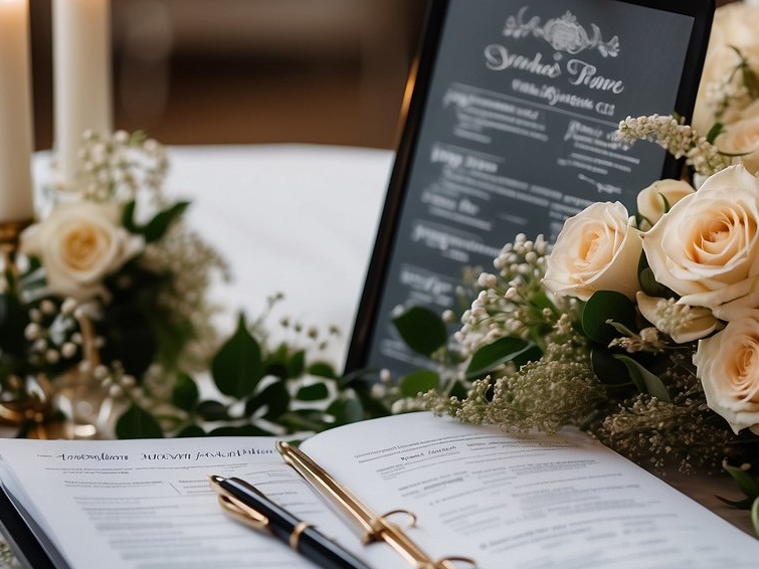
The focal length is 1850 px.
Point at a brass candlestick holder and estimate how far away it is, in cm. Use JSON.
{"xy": [28, 390], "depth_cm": 118.1}
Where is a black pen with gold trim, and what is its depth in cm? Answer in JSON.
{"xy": [307, 543], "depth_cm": 86.1}
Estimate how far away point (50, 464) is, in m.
0.94
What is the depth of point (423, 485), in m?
0.93
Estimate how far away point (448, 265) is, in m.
1.21
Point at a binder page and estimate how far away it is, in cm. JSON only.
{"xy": [569, 534], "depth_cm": 87.2}
